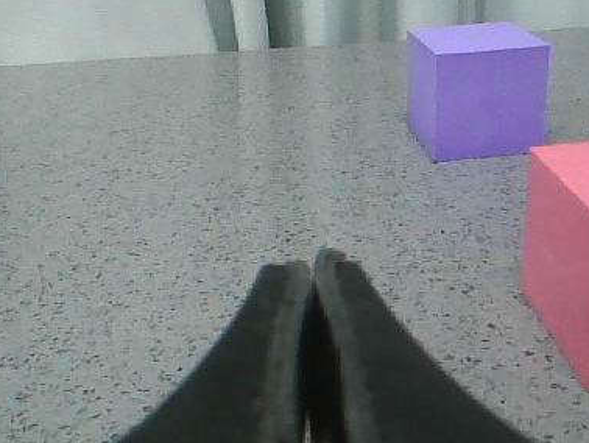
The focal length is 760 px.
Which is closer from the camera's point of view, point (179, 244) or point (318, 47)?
point (179, 244)

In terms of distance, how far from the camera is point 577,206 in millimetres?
233

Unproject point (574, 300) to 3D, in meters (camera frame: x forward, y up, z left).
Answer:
(0.246, -0.025, -0.088)

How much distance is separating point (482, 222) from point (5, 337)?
20.1cm

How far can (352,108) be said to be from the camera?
494 mm

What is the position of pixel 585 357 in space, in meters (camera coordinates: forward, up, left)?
(0.243, -0.042, -0.090)

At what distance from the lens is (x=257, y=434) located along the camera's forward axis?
7.3cm

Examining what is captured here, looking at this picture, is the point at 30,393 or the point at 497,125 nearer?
the point at 30,393

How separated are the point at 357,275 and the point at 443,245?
0.220 m

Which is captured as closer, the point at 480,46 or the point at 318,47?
the point at 480,46

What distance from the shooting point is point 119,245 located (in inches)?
13.56

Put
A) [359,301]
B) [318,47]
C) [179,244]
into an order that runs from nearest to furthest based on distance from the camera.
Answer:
[359,301]
[179,244]
[318,47]

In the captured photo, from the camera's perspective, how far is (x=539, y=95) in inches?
15.59

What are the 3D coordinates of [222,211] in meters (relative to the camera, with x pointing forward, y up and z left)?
(0.369, 0.005, 0.035)

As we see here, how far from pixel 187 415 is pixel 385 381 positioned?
21mm

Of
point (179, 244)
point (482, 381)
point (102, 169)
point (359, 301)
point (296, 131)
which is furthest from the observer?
point (296, 131)

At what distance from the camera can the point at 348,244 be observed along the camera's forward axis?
1.097 feet

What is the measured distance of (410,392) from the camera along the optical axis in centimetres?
8.1

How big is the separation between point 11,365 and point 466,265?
17.4 cm

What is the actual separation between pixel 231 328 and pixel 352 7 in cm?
59.9

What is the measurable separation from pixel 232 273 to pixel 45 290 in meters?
0.075

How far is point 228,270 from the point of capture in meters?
0.320

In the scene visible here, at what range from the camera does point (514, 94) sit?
39.4 centimetres
